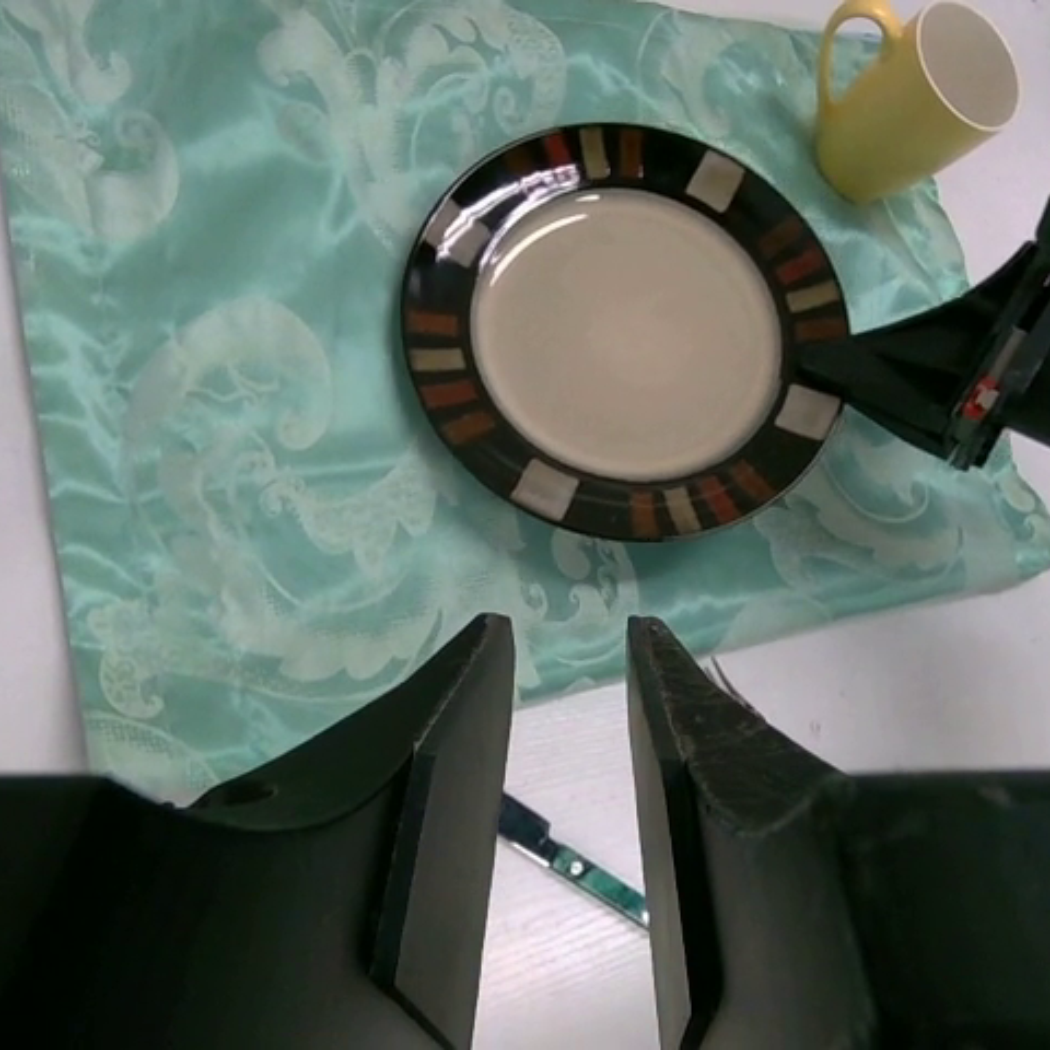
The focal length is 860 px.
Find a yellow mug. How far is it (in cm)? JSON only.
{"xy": [939, 88], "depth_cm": 50.9}
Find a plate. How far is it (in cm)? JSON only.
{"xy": [620, 296], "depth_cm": 45.3}
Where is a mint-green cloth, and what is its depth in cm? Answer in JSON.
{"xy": [226, 169], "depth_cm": 39.0}
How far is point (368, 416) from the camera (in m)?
0.40
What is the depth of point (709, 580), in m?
0.46
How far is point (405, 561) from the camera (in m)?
0.40
